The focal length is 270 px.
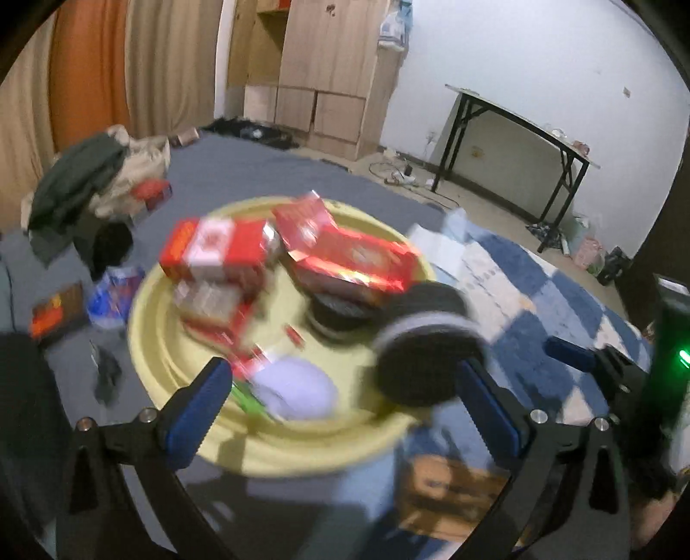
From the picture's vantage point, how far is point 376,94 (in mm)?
1341

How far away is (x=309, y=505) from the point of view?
0.128m

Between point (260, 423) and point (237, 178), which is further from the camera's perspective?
point (237, 178)

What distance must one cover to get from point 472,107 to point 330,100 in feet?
3.044

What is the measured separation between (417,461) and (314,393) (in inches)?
3.71

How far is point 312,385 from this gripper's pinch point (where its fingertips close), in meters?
0.045

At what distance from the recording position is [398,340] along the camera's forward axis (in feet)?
0.428

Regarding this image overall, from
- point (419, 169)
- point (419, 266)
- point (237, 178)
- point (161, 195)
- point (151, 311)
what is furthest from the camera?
point (419, 169)

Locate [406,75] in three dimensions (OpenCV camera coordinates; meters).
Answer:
(0.451, -1.446, 1.374)

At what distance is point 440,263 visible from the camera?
0.291 m

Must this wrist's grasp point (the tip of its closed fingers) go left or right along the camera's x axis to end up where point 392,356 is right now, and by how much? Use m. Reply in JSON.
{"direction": "right", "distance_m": 0.027}

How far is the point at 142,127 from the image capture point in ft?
3.537

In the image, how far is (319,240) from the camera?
0.203m

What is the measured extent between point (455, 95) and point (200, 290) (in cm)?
191.2

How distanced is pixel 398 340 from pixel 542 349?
0.225 meters

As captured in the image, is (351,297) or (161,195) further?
(161,195)

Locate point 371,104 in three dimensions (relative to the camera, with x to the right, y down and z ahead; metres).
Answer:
(0.183, -1.114, 1.358)

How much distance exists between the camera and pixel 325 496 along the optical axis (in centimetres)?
13.4

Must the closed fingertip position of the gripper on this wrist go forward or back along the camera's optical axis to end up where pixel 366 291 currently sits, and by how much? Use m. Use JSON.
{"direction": "forward", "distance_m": 0.055}

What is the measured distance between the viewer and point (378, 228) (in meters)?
0.277

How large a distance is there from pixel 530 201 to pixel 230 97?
2.419 m

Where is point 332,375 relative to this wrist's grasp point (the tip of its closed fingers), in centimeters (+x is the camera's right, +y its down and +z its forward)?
(-0.7, 3.5, 6.4)

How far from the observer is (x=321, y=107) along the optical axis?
4.687 feet

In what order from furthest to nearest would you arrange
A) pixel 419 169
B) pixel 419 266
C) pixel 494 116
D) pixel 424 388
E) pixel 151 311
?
pixel 419 169, pixel 494 116, pixel 419 266, pixel 151 311, pixel 424 388

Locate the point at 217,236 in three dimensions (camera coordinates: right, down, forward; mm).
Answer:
(-98, -37, 191)

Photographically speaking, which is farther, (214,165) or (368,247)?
(214,165)

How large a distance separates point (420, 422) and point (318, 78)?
179.9cm
